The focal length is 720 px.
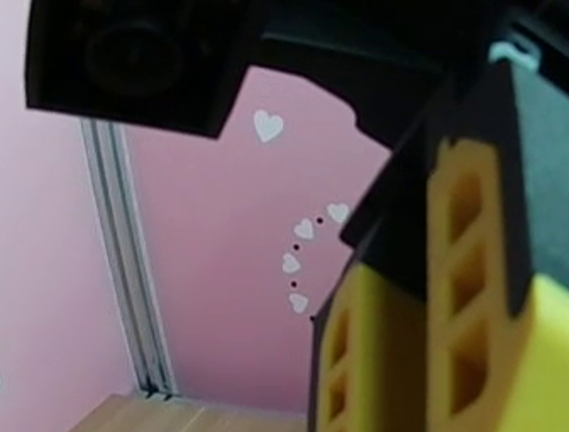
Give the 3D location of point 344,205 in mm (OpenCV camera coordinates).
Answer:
(62, -11, 736)

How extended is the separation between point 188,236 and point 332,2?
72.6 cm

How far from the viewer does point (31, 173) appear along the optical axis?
764 millimetres

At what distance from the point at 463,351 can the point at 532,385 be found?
0.64 inches

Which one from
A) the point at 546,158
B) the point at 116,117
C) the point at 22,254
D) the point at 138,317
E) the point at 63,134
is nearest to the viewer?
the point at 546,158

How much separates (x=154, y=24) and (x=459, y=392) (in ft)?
0.237

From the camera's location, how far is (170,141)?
0.811 metres

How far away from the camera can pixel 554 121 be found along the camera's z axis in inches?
3.19

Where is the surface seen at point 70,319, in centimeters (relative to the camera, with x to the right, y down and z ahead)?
(-25.5, 11.4, 80.8)

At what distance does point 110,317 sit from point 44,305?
116 millimetres

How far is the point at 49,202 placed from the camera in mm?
786

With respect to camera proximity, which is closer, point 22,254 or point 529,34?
point 529,34

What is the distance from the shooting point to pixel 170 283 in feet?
2.869

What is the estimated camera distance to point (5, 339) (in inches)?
28.38

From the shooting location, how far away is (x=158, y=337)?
89.8cm

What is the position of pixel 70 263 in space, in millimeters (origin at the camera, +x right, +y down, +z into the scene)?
(-254, 49, 814)

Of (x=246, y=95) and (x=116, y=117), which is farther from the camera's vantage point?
(x=246, y=95)

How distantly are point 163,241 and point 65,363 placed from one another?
7.41 inches

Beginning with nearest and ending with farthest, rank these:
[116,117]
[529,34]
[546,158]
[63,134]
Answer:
[546,158] < [529,34] < [116,117] < [63,134]

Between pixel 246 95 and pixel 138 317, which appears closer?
pixel 246 95

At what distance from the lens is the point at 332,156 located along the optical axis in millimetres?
728

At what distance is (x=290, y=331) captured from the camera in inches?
32.05
